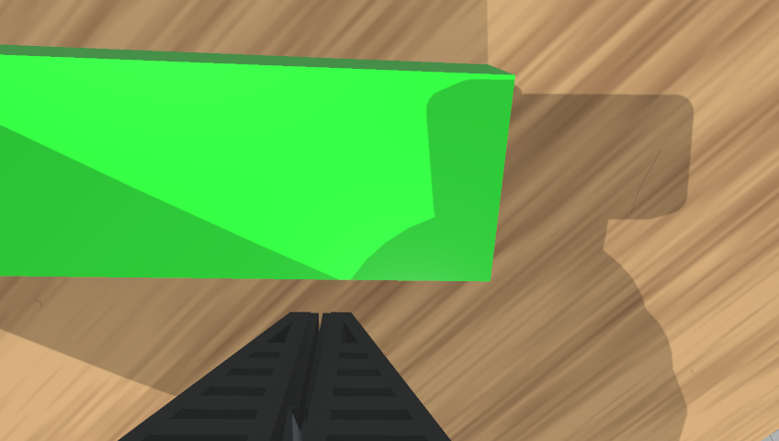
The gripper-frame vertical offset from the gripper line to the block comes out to 1.9 centimeters up.
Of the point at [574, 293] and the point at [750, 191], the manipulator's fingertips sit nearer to the point at [574, 293].
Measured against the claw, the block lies left.
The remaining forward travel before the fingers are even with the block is 5.1 centimeters.
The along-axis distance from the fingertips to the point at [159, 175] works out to 5.0 centimeters.
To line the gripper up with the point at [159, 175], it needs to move 4.7 centimeters to the left.
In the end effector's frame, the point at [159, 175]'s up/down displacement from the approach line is 1.7 centimeters up.
